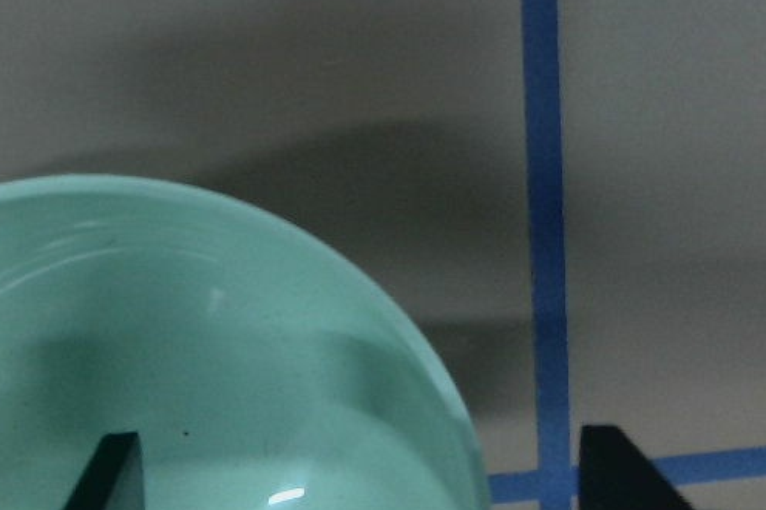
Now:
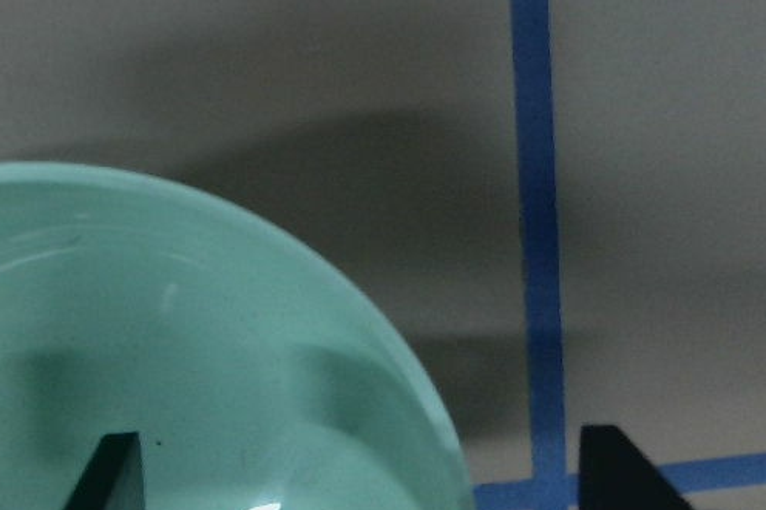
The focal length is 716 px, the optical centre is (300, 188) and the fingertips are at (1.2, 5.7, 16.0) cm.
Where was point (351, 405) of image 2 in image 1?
[372, 394]
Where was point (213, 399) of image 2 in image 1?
[235, 389]
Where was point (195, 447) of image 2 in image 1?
[220, 436]
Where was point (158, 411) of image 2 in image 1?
[185, 403]
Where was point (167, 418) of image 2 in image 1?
[194, 408]
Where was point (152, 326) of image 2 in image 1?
[183, 322]
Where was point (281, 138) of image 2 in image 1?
[300, 144]
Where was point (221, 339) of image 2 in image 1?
[243, 333]
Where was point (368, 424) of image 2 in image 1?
[389, 412]
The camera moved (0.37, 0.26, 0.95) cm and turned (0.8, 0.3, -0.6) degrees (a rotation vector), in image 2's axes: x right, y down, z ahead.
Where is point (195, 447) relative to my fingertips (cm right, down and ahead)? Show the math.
In image 1: (220, 436)
Lens distortion: small
Without the rotation = (220, 436) rotated by (-0.8, -0.3, 0.6) degrees = (213, 447)
Parallax in x = 213 - 195 = 18 px
Pixels from centre = 213 - 300 = -87 px
Depth = (focal length * move right - pixels from centre * move ahead) / parallax = (716 * 0.37 - (-87) * 0.95) / 18 = (264.92 - (-82.65)) / 18 = 347.57 / 18 = 19.3 cm
Right of the camera = (x - centre x) * depth / focal length = (195 - 300) * 19.3 / 716 = -2.8 cm
Down from the camera = (y - centre y) * depth / focal length = (447 - 188) * 19.3 / 716 = 7.0 cm
Offset = (right, down, depth) - fingertips = (-2.8, 7.0, 19.3) - (1.2, 5.7, 16.0) = (-4.0, 1.3, 3.3) cm
Would the fingertips close on that exact spot? no
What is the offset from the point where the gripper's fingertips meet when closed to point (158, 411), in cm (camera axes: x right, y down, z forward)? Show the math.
In image 1: (185, 403)
Lens distortion: small
Without the rotation = (185, 403) rotated by (-0.8, -0.3, 0.6) degrees = (178, 413)
Parallax in x = 178 - 158 = 20 px
Pixels from centre = 178 - 300 = -122 px
Depth = (focal length * move right - pixels from centre * move ahead) / parallax = (716 * 0.37 - (-122) * 0.95) / 20 = (264.92 - (-115.9)) / 20 = 380.82 / 20 = 19.0 cm
Right of the camera = (x - centre x) * depth / focal length = (158 - 300) * 19.0 / 716 = -3.8 cm
Down from the camera = (y - centre y) * depth / focal length = (411 - 188) * 19.0 / 716 = 5.9 cm
Offset = (right, down, depth) - fingertips = (-3.8, 5.9, 19.0) - (1.2, 5.7, 16.0) = (-5.0, 0.2, 3.0) cm
Would the fingertips close on that exact spot? no
